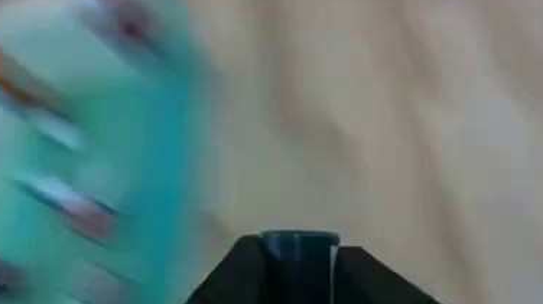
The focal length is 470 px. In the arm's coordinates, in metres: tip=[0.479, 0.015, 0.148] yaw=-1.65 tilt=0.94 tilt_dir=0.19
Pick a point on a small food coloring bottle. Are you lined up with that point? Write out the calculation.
Small food coloring bottle: pixel (301, 293)
Going straight down, the gripper lands at: (304, 260)
Error right in the image ≈ 0.003 m
Error up in the image ≈ -0.013 m
Image right, in the arm's axes = (cos(yaw), sin(yaw)) = (cos(-1.65), sin(-1.65)) = (-0.079, -0.997)
Image up, in the arm's axes = (-sin(yaw), cos(yaw)) = (0.997, -0.079)
Move = error right × image right + error up × image up = 0.003 × (-0.079, -0.997) + (-0.013) × (0.997, -0.079) = (-0.013, -0.002) m
Goal = tip + move = (0.479, 0.015) + (-0.013, -0.002) = (0.466, 0.013) m
Distance to move = √((-0.013)² + (-0.002)²) = 0.013 m
Lined up (within 0.02 m)? 0.013 < 0.02, so yes
